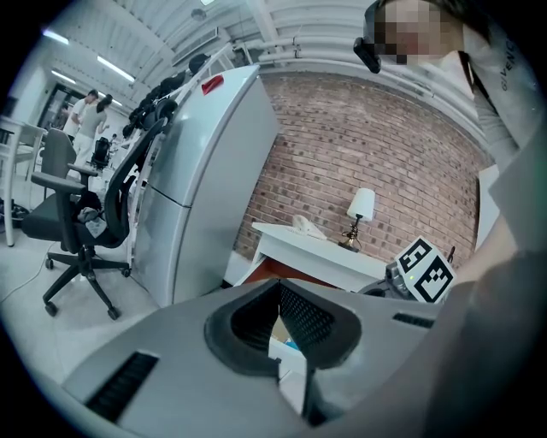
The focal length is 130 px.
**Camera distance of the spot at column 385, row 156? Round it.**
76 centimeters.

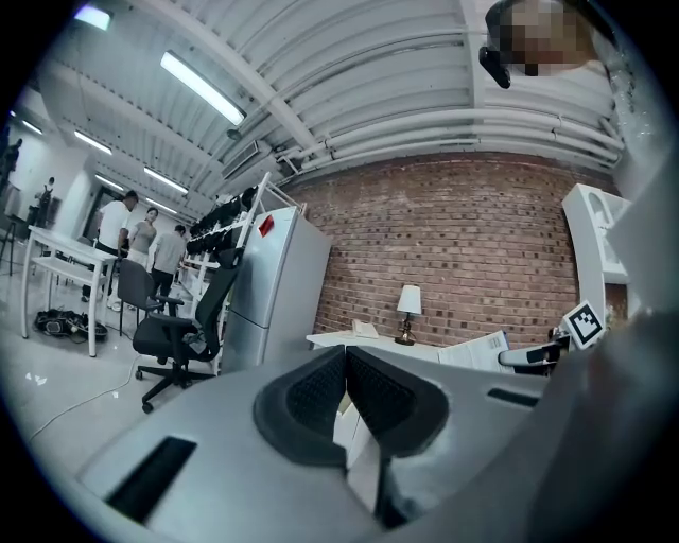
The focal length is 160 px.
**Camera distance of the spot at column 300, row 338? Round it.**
121 centimeters.

